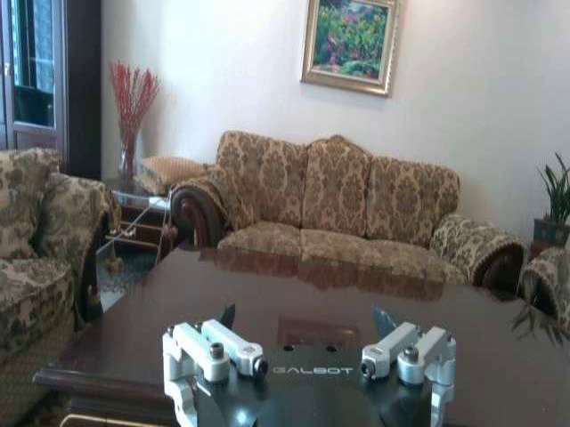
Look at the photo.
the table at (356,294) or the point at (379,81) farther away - The point at (379,81)
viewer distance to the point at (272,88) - 8.4 feet
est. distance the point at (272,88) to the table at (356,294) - 6.0 feet
